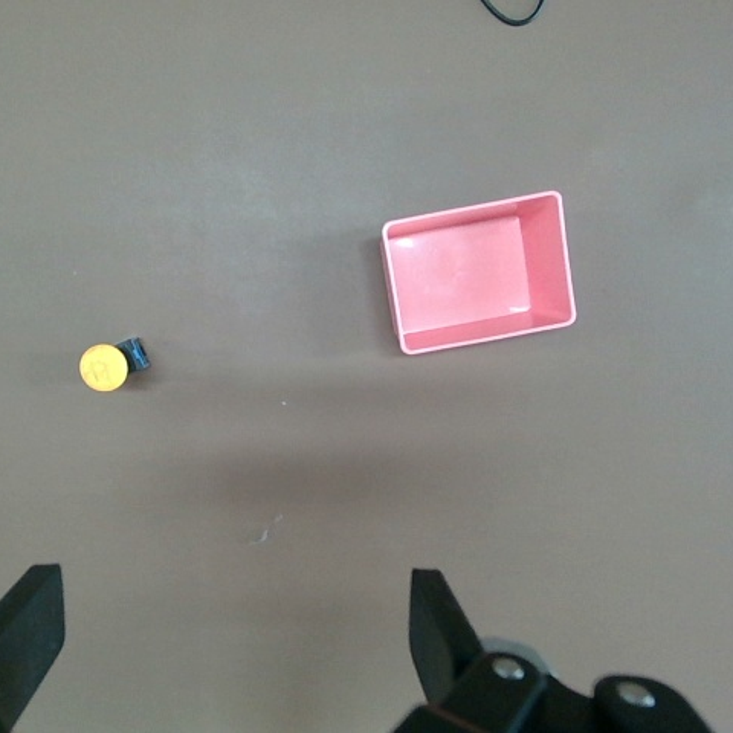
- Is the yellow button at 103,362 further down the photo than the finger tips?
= no
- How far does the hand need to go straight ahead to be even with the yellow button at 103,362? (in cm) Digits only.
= 32.3
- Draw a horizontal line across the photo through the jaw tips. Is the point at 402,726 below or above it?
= below
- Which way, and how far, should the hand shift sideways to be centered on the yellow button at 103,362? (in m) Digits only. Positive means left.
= +0.131
